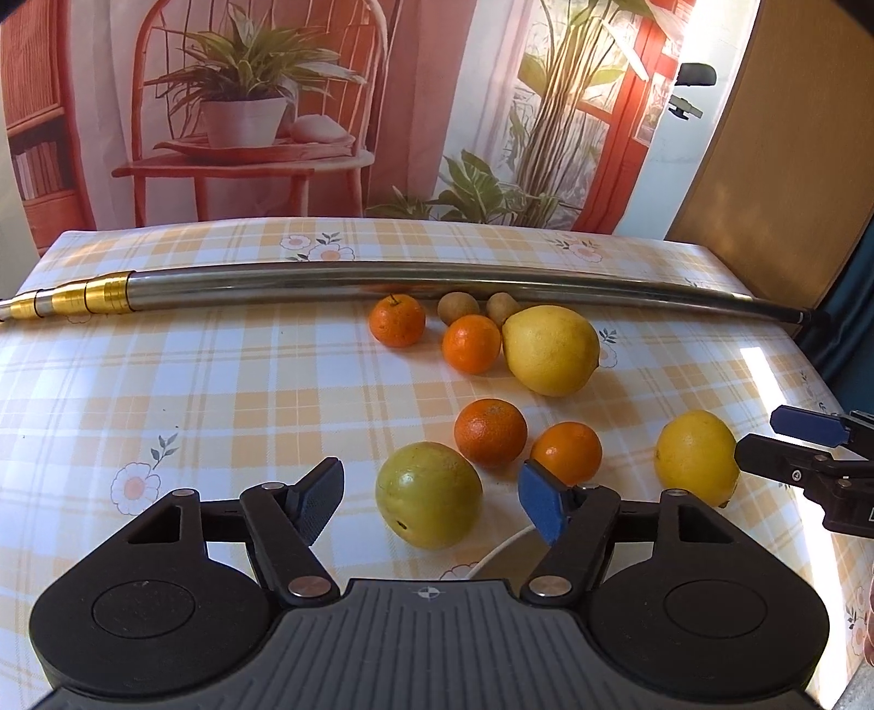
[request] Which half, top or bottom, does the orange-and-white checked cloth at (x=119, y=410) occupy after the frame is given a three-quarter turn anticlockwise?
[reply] Top
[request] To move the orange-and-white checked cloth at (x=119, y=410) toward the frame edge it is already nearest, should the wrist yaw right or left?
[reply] Right
